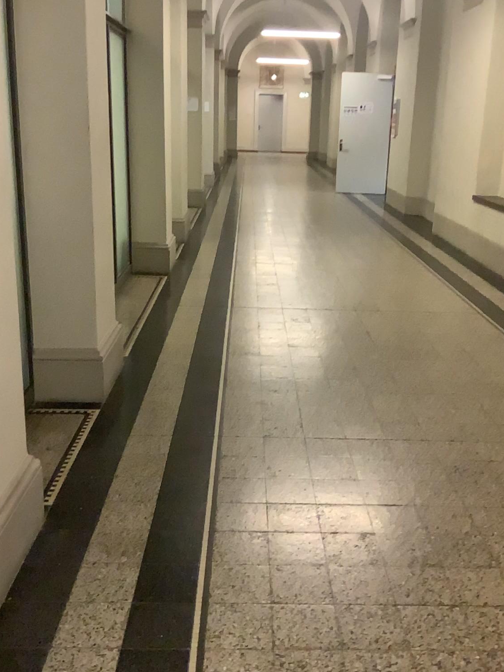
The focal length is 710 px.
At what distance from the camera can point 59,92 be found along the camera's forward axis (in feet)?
11.2

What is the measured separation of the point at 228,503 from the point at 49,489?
28.2 inches

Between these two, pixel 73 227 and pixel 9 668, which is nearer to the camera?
pixel 9 668

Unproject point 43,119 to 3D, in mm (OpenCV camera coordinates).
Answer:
(-1020, -1058, 3469)

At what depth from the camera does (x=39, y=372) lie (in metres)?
3.80

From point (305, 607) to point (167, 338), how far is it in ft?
8.83

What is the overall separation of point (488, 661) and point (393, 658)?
27 cm

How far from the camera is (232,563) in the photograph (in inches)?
98.5

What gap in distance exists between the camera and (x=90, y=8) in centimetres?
330

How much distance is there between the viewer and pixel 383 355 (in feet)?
14.9

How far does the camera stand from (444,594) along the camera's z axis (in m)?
2.38

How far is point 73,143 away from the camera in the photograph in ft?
11.5

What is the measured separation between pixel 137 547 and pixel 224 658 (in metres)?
0.64

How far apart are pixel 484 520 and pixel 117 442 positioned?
166 centimetres

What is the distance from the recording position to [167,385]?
158 inches

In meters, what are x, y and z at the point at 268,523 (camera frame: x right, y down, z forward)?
(0.06, 0.71, 2.75)

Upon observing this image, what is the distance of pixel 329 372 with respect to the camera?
14.0ft

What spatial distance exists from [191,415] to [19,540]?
53.2 inches

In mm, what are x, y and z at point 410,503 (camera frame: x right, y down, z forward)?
(641, 677, 2910)
